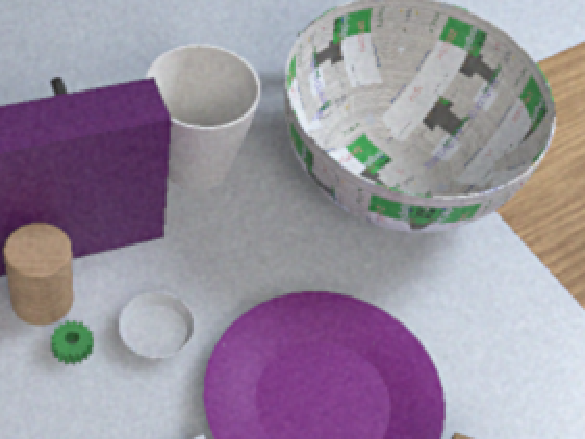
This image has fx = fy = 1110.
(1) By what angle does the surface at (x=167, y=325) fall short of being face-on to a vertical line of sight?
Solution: around 0°
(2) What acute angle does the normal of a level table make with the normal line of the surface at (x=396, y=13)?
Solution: around 85°
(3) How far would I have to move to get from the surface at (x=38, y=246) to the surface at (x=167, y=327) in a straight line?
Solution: around 0.119 m
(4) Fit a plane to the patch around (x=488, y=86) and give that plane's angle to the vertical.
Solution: around 24°
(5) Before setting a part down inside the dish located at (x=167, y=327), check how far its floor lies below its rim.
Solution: around 0.009 m
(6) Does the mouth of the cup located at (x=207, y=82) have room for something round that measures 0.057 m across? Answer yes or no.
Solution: yes
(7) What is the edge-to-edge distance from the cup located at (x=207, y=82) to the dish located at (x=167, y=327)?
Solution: around 0.108 m
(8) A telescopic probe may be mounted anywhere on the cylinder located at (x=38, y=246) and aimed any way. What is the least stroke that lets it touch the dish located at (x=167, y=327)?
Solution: around 0.039 m
